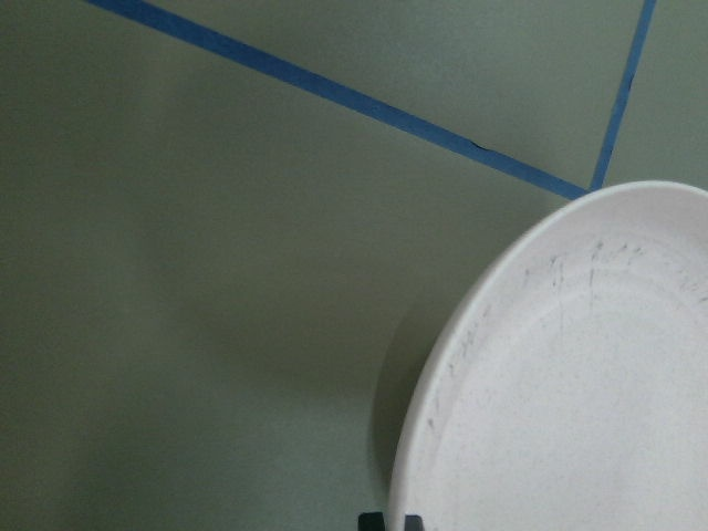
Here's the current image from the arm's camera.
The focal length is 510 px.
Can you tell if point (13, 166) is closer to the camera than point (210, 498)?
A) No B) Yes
B) Yes
